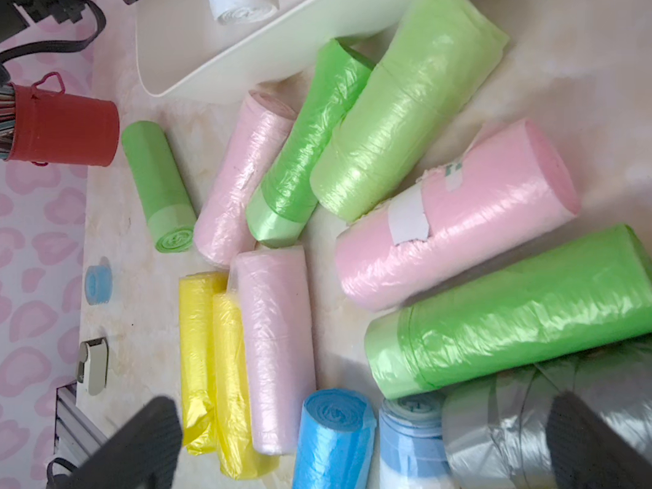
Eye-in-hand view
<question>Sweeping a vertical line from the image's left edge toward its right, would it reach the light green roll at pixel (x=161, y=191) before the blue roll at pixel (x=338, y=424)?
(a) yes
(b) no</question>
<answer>a</answer>
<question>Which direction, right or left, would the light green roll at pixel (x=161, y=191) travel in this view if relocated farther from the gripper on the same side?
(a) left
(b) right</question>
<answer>a</answer>
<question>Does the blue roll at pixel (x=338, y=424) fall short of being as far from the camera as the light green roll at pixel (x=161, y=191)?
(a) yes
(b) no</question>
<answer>a</answer>
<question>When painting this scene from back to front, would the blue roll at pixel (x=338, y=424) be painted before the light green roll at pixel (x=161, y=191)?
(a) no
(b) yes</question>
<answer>a</answer>
